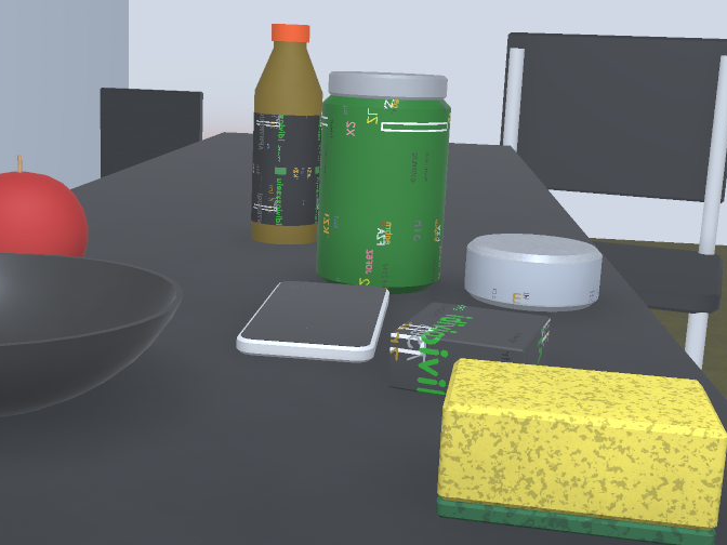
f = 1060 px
Operator: Need the farther of the sponge at pixel x=581, y=452 and the phone at pixel x=317, y=322 from the camera.
Robot: I think the phone.
Operator: Depth reading at the spot at x=380, y=226?
Robot: Its depth is about 66.7 cm.
Operator: Which one is less deep in the scene, the spot at x=444, y=337 or the can at pixel x=532, y=271?
Robot: The spot at x=444, y=337 is nearer.
Operator: Work out how far the phone at pixel x=317, y=322 is from the can at pixel x=532, y=271.
Robot: Roughly 15.1 cm in a straight line.
Operator: Can you tell if the spot at x=695, y=486 is closer to the camera than the spot at x=20, y=162? Write 1 for yes and 0 for no.
Robot: 1
